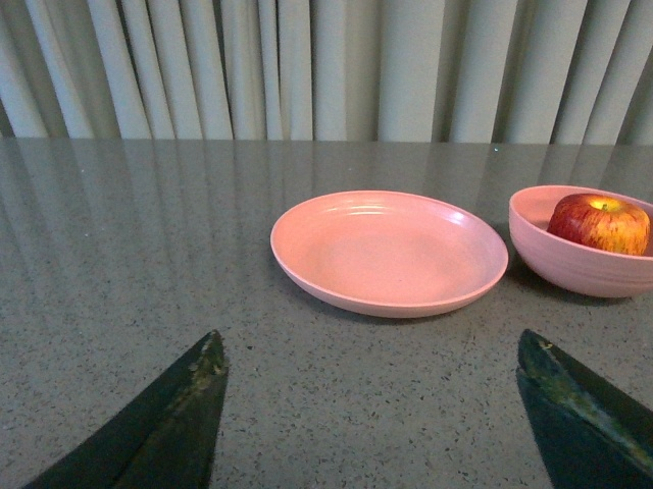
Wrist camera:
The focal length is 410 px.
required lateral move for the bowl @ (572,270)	Right
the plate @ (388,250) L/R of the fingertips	Right
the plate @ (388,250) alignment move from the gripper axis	1.9 inches right and 4.6 inches down
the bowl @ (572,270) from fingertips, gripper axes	6.6 inches right, 3.5 inches down and 6.5 inches forward
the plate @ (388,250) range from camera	14.6 inches
